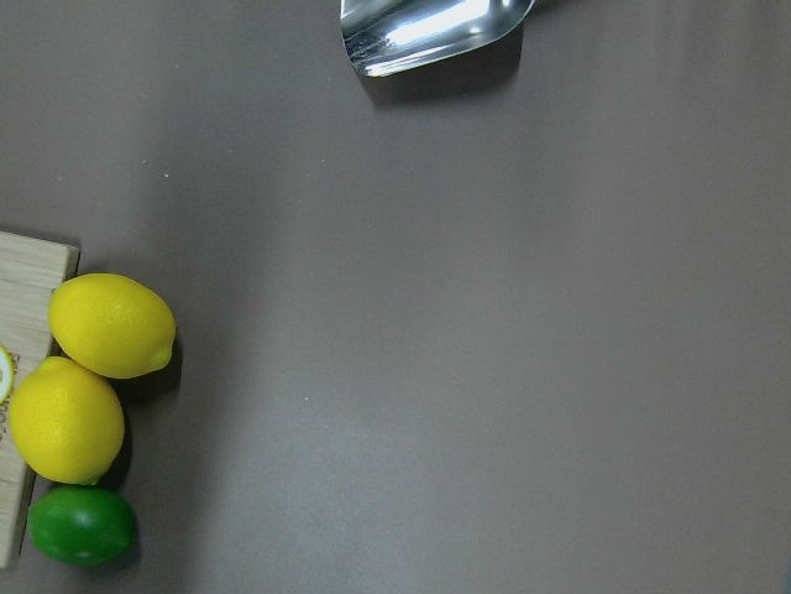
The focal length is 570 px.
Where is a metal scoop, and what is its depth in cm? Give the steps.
Position in the image: (391, 36)
Edge pixels: (342, 38), (499, 38)
Span in the image = 499 - 342 = 157 px
Real span ≈ 11.6 cm
Depth = focal length · real span / span in the image = 570 · 11.6 / 157 = 42.1 cm
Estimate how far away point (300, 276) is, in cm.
43.6
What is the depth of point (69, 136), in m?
0.43
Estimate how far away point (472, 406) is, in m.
0.44
